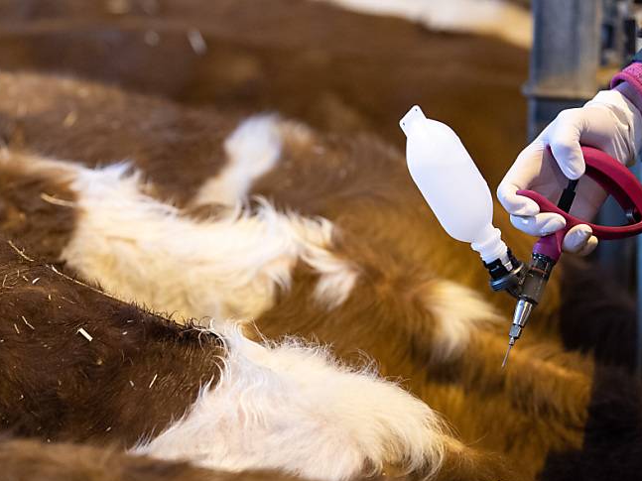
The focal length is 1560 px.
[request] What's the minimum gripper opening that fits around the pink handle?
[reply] Close to 0.08 metres.
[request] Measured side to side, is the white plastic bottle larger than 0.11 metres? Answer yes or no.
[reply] No.
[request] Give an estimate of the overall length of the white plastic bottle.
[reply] Roughly 0.14 metres at its longest.
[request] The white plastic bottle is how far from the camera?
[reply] I'd estimate 1.22 metres.
